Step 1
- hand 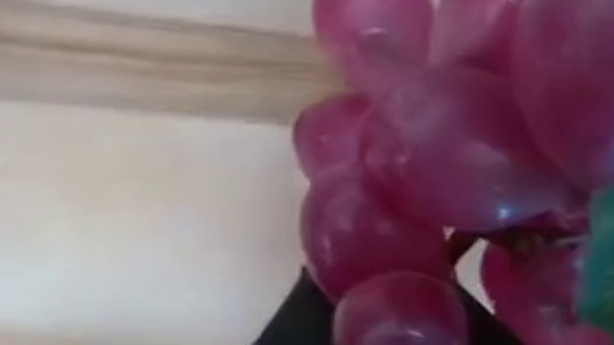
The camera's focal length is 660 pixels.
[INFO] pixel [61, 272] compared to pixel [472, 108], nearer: Pixel [472, 108].
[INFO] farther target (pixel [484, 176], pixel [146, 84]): Pixel [146, 84].
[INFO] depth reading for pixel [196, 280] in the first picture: 15.3cm.
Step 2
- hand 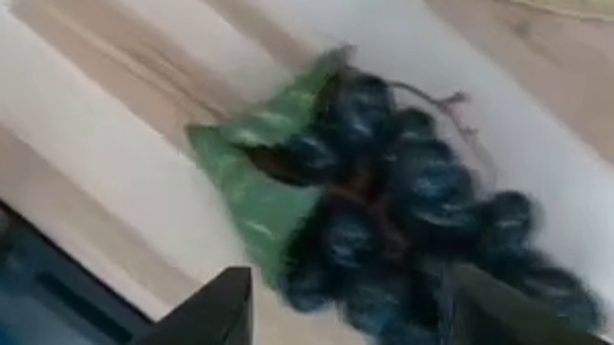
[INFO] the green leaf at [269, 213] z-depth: 20.0cm.
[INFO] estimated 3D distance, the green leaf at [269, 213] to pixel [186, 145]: 3.8cm.
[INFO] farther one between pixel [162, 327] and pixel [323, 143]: Pixel [323, 143].
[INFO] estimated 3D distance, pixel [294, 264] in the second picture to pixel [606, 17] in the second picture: 12.2cm.
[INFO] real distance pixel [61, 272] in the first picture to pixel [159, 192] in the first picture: 3.1cm.
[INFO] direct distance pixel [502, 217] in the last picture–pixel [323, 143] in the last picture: 5.7cm.
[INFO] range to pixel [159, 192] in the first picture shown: 14.7cm.
